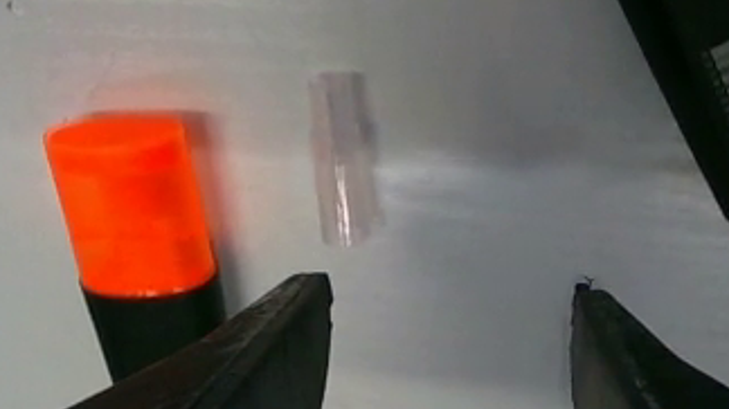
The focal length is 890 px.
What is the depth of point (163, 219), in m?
0.167
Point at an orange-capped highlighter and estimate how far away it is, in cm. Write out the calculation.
Location: (122, 167)
Endpoints: (76, 256), (206, 221)
Apparent size = √((206 − 76)² + (256 − 221)²) = 135 px
True size ≈ 2.6 cm
Depth = focal length × true size / apparent size = 890 × 2.6 / 135 = 17.1 cm
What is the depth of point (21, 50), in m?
0.166
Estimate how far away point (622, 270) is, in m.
0.184
